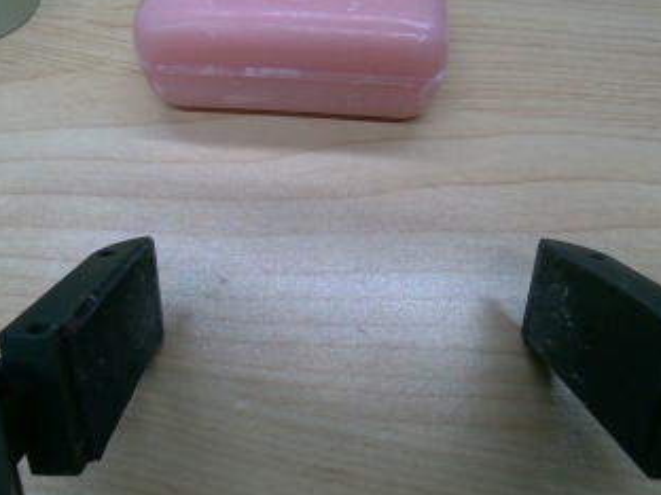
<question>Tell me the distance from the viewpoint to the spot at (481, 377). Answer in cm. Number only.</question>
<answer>10.0</answer>
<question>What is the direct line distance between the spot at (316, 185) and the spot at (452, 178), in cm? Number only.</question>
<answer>3.6</answer>
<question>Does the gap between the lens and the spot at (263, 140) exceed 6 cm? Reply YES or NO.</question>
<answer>YES</answer>
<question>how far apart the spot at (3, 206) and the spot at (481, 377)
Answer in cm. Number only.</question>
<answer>12.2</answer>
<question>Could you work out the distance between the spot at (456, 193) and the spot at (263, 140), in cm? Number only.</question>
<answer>5.3</answer>
